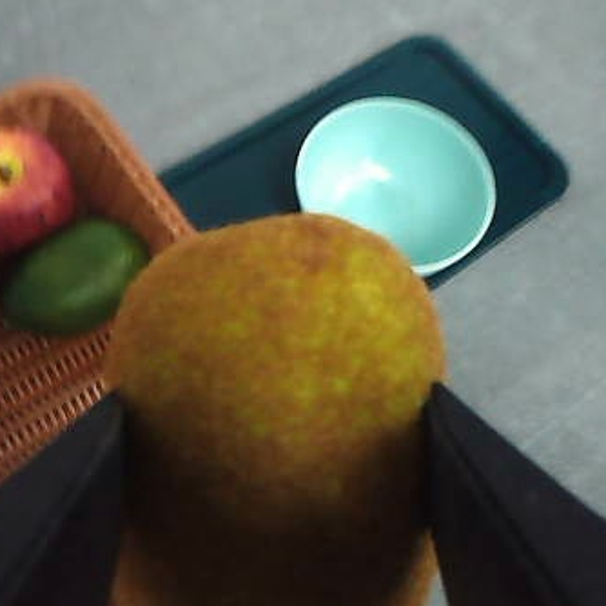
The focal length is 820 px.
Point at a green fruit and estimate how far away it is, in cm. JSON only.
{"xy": [73, 274], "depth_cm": 44.3}
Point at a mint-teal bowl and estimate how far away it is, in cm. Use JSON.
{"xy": [394, 178], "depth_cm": 55.0}
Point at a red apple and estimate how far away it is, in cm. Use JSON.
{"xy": [8, 187], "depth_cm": 44.4}
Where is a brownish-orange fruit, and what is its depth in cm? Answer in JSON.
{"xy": [274, 396], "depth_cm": 10.3}
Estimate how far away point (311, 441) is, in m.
0.10
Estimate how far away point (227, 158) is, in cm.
55.4
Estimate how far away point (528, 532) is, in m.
0.08
